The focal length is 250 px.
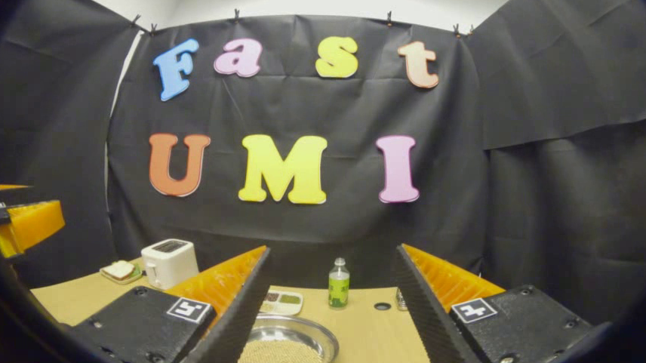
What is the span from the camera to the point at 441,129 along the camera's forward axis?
94.1cm

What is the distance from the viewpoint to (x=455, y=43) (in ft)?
3.095

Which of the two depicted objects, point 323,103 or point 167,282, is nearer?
point 167,282

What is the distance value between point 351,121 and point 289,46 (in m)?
0.522

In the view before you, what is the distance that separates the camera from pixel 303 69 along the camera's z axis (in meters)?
0.992

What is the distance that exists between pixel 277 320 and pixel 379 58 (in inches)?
48.65

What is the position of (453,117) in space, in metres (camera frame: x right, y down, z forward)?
(0.579, -0.310, 0.938)

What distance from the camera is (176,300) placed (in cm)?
7.4

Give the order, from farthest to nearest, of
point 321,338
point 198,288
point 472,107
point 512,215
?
point 472,107
point 512,215
point 321,338
point 198,288

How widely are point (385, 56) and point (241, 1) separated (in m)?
1.428

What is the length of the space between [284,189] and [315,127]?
0.315 metres

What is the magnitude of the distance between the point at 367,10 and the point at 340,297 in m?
1.559

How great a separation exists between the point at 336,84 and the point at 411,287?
3.349 ft

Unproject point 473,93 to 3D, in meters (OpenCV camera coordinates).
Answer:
(0.703, -0.443, 0.907)

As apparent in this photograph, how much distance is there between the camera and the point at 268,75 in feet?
3.223

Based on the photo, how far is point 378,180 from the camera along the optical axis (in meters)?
0.964

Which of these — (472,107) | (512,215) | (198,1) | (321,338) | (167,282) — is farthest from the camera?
(198,1)

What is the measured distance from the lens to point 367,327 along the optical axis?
1.888ft

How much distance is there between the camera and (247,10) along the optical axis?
0.968m

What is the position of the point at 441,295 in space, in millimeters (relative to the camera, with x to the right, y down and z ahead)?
(54, 63, 93)

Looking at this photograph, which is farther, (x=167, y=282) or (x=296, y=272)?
(x=296, y=272)

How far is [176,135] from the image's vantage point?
2.989 ft

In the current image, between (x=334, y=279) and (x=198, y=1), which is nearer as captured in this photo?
(x=334, y=279)
